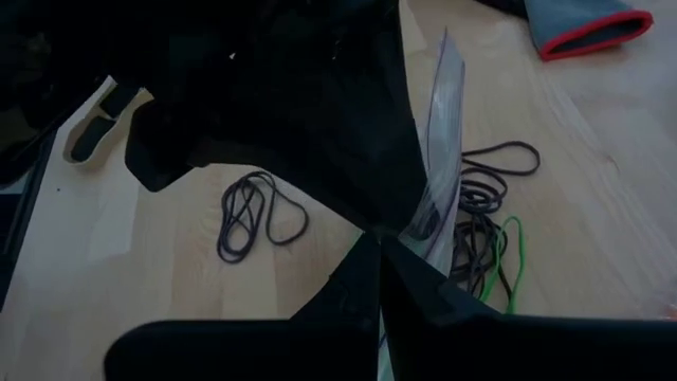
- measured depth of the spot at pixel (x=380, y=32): 10.5 cm.
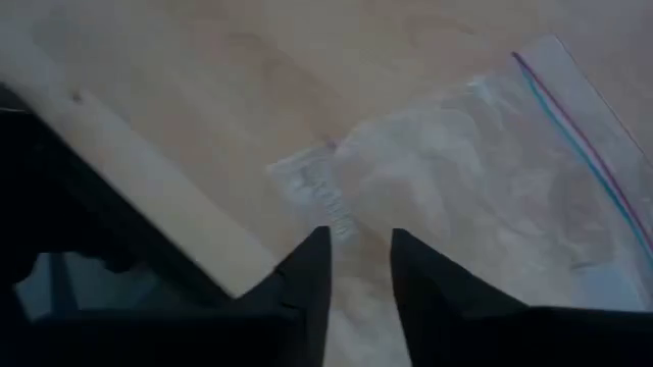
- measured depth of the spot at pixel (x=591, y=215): 15.6 cm.
